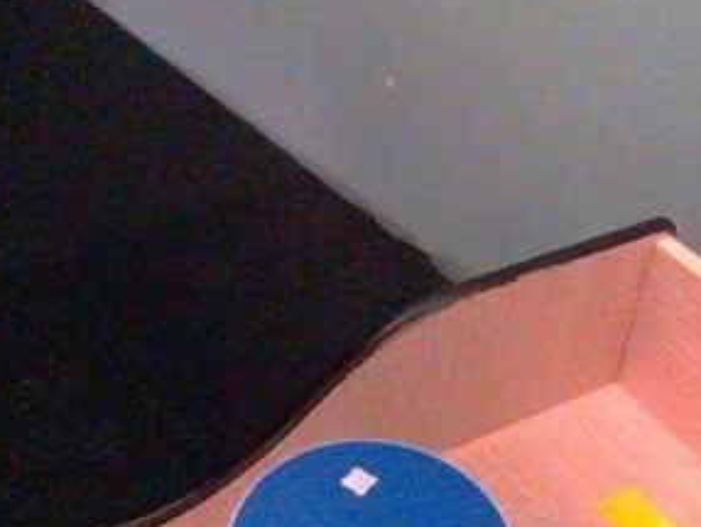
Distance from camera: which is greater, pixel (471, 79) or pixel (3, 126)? pixel (3, 126)
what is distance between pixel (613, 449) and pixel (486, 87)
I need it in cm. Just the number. 18.9
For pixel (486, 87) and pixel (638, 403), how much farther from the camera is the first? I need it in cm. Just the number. 12.5
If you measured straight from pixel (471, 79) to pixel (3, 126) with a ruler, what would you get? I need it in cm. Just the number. 31.5
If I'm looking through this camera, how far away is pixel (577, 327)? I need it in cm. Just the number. 26.9
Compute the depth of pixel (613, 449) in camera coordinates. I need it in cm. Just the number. 27.2
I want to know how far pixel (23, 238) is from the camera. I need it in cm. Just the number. 49.1
